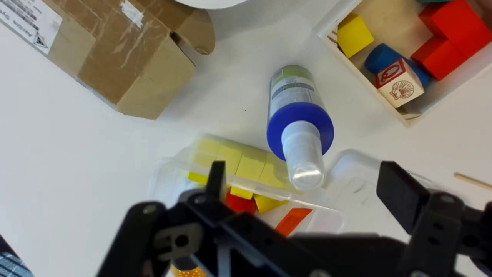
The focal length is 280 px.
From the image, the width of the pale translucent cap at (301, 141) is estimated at 2.4 cm.
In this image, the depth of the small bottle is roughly 20.0 cm.
